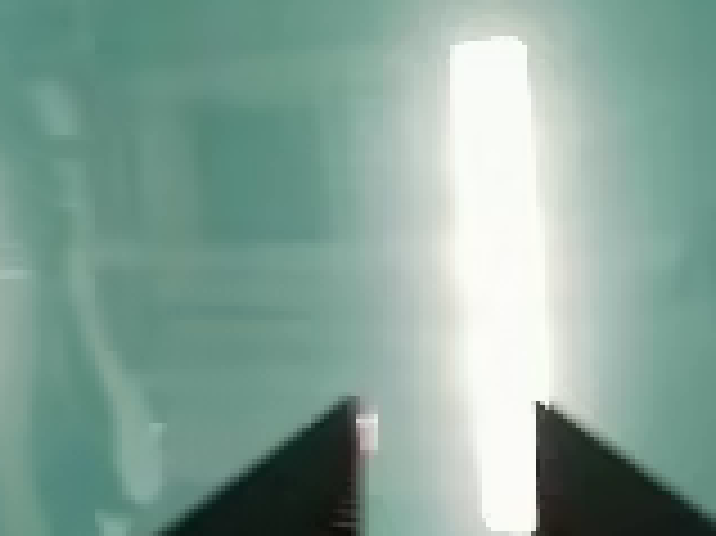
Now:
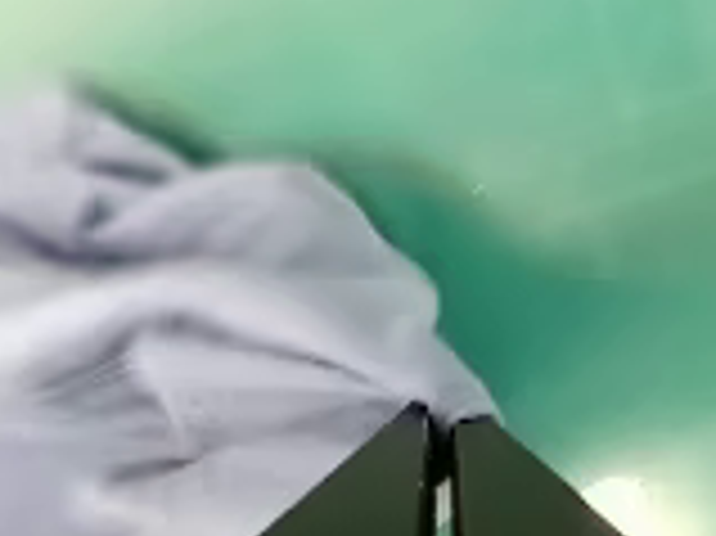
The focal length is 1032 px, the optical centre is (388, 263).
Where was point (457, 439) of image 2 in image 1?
on the gripper
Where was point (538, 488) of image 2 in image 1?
on the gripper
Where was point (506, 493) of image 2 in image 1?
on the gripper
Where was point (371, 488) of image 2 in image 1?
on the gripper
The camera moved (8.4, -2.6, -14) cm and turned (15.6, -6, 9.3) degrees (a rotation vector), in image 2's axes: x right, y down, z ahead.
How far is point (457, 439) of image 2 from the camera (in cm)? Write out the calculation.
Match in image 1: it moves with the camera, so can't triangulate
Depth by eye ≈ 14.5 cm
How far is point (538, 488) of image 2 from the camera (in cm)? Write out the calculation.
Match in image 1: it moves with the camera, so can't triangulate
Depth by eye ≈ 12.8 cm
